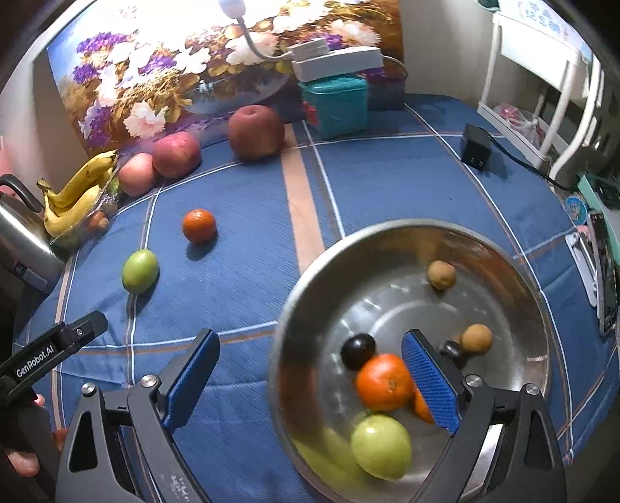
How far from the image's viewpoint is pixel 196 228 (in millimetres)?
214

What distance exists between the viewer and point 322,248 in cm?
21.4

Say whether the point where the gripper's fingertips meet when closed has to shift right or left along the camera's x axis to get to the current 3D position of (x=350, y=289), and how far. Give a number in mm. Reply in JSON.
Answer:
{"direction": "right", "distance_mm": 32}

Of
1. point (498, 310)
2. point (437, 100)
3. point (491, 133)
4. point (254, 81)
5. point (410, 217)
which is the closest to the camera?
point (498, 310)

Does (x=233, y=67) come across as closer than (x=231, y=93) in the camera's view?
Yes

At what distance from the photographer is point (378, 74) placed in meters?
0.276

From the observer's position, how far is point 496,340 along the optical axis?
15.2cm

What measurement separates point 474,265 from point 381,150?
187 millimetres

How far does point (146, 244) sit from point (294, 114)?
0.291m

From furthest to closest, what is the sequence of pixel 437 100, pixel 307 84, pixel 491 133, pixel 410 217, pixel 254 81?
pixel 437 100, pixel 491 133, pixel 254 81, pixel 307 84, pixel 410 217

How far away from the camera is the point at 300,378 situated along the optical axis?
154 mm

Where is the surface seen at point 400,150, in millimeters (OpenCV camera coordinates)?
(120, -152, 270)

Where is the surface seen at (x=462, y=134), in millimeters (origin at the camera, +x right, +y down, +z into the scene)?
(253, -217, 287)

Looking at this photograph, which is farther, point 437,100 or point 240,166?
point 437,100

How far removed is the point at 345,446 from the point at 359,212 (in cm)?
20.8

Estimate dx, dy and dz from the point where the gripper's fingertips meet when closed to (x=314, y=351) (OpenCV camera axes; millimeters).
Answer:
(3, 27, 40)

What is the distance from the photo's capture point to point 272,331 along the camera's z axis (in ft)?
0.601

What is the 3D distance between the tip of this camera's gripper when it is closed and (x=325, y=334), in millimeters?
51

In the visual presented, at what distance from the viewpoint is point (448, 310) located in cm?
17.4

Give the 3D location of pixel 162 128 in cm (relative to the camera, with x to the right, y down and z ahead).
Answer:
(-23.8, -22.4, 28.4)

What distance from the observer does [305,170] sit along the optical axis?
26.5 cm

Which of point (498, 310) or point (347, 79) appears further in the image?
point (347, 79)

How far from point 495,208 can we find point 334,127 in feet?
0.759

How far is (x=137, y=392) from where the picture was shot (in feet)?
0.191

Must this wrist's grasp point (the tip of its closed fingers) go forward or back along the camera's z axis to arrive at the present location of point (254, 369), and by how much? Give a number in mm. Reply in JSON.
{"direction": "forward", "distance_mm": 41}

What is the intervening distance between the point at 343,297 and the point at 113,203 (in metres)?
0.376
